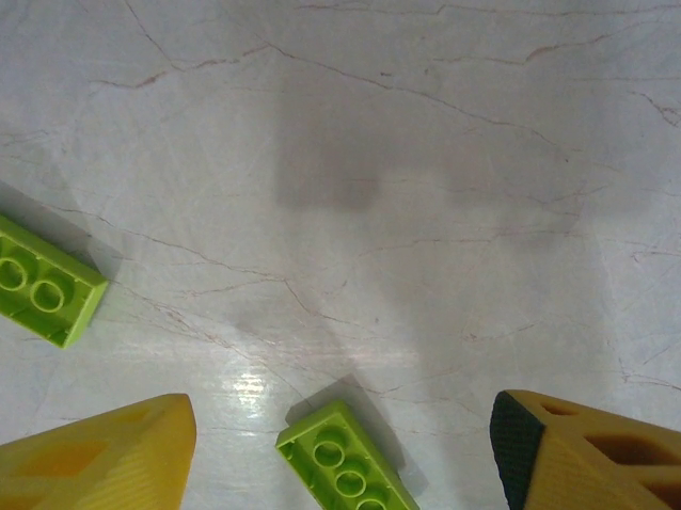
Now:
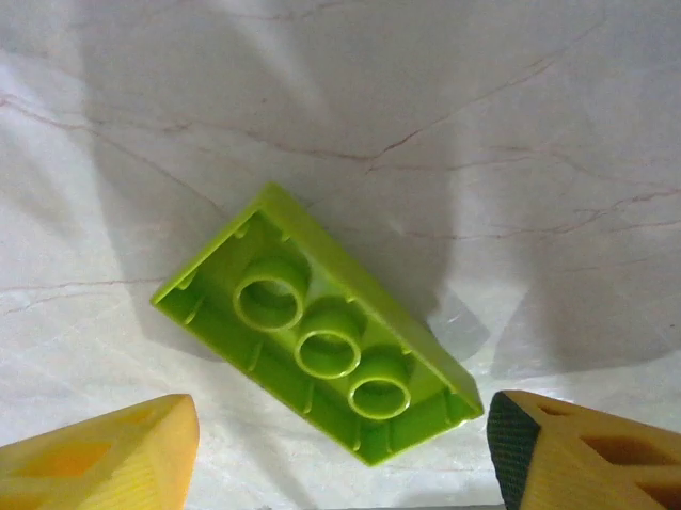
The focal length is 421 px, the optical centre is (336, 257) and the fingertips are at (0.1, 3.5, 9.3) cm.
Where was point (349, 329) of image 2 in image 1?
[361, 471]
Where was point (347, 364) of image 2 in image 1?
[358, 490]
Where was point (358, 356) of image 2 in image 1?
[364, 486]
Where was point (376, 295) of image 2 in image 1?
[377, 455]
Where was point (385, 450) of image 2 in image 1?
out of view
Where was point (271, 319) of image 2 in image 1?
[326, 462]
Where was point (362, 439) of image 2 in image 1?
out of view
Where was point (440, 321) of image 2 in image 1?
[404, 473]
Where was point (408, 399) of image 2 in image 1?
out of view
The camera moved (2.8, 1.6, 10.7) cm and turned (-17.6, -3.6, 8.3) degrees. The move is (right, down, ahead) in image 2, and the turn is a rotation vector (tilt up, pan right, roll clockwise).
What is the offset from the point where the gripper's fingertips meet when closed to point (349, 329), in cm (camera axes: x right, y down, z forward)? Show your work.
Match in image 1: (361, 471)
Lens distortion: small
With the camera's turn undone = (361, 471) rotated by (17.6, 3.6, -8.3) degrees = (403, 321)
Parallax in x = 403 − 349 = 54 px
Pixels from centre = 403 − 336 = 67 px
Depth = (focal length × move right − pixels from centre × move ahead) ÷ parallax = (421 × 2.8 − 67 × 10.7) ÷ 54 = (1178.8 − 716.9) ÷ 54 = 461.9 ÷ 54 = 8.6 cm
Right of the camera = (x − centre x) × depth ÷ focal length = (349 − 336) × 8.6 ÷ 421 = 0.3 cm
Down from the camera = (y − centre y) × depth ÷ focal length = (329 − 257) × 8.6 ÷ 421 = 1.5 cm
From the fingertips = (right, down, depth) − fingertips = (0.3, 1.5, 8.6) − (0.1, 3.5, 9.3) = (0.2, -2.0, -0.7) cm
If I closed now, would that point be between the fingertips? no
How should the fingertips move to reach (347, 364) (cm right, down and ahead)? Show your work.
Match in image 1: (358, 490)
Lens distortion: small
With the camera's turn undone = (358, 490) rotated by (17.6, 3.6, -8.3) degrees = (402, 336)
Parallax in x = 402 − 347 = 55 px
Pixels from centre = 402 − 336 = 66 px
Depth = (focal length × move right − pixels from centre × move ahead) ÷ parallax = (421 × 2.8 − 66 × 10.7) ÷ 55 = (1178.8 − 706.2) ÷ 55 = 472.6 ÷ 55 = 8.6 cm
Right of the camera = (x − centre x) × depth ÷ focal length = (347 − 336) × 8.6 ÷ 421 = 0.2 cm
Down from the camera = (y − centre y) × depth ÷ focal length = (364 − 257) × 8.6 ÷ 421 = 2.2 cm
From the fingertips = (right, down, depth) − fingertips = (0.2, 2.2, 8.6) − (0.1, 3.5, 9.3) = (0.1, -1.3, -0.7) cm
If I closed now, would that point be between the fingertips? maybe
